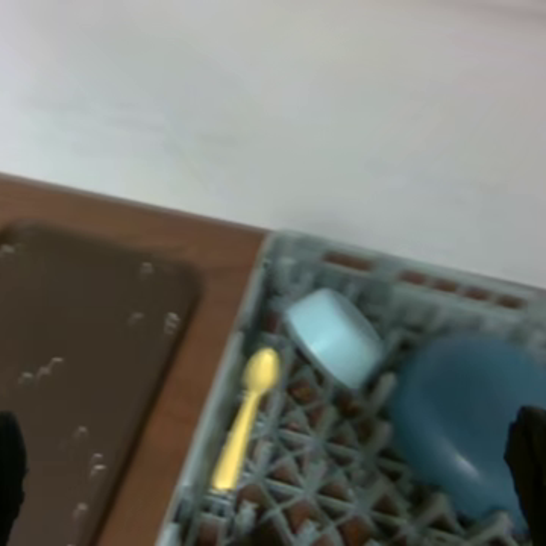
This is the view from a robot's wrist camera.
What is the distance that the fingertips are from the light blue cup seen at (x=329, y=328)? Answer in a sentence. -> The straight-line distance between the gripper tips and the light blue cup seen at (x=329, y=328) is 412 millimetres.
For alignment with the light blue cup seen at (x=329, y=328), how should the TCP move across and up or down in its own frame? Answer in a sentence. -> To center the light blue cup seen at (x=329, y=328) on the tool axis, the gripper moves 72 millimetres right and 189 millimetres down.
